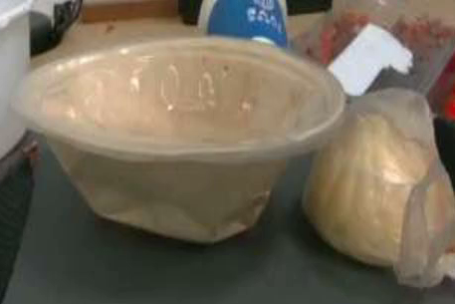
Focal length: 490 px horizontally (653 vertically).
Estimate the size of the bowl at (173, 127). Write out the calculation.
Actual size ≈ 12.4 cm
Opposite edges: (153, 231), (192, 37)
Apparent size = √((192 − 153)² + (231 − 37)²) = 198 px
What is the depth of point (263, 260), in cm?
26.5
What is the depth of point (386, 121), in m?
0.259
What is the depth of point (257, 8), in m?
0.422
